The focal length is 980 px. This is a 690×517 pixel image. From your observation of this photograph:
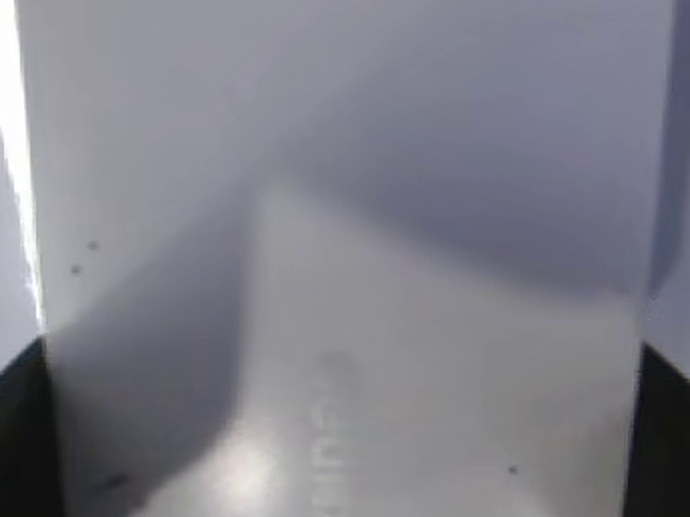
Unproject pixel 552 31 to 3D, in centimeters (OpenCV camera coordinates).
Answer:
(1.9, -2.1, 8.8)

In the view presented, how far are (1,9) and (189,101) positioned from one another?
0.099 m

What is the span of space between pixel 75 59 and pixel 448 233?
38mm

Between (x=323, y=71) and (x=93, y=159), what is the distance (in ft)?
0.077

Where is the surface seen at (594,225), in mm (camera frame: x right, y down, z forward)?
(24, -3, 94)

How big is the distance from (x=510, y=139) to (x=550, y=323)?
0.019 metres

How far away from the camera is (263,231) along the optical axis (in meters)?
0.095

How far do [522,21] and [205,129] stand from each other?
0.101 feet

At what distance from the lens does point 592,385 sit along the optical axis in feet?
0.329

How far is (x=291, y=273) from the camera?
96 millimetres

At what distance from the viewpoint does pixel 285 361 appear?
0.099 meters

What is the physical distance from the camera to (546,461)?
10.3 cm

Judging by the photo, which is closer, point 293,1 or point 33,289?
point 293,1

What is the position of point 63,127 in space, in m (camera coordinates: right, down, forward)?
(-0.026, -0.012, 0.092)

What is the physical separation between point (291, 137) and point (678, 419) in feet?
0.148

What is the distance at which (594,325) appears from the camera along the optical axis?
9.8cm

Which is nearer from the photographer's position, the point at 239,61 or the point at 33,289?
the point at 239,61

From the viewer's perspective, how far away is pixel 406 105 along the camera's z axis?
0.295 feet

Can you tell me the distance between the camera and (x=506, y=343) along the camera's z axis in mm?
98

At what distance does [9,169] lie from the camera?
0.187 m

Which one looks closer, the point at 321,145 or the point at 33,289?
the point at 321,145
